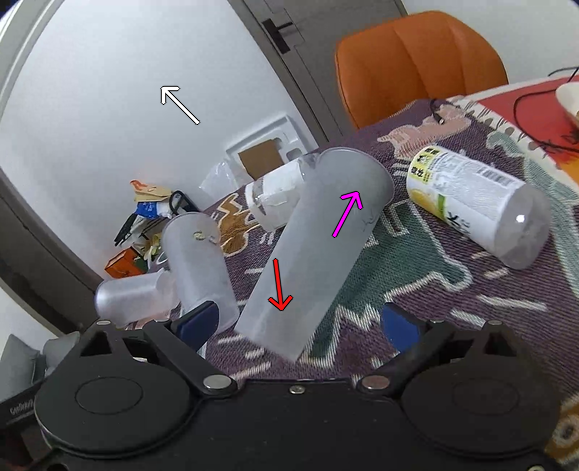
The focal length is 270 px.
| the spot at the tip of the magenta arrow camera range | 217 mm |
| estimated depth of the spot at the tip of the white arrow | 1307 mm |
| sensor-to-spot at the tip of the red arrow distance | 190 mm |
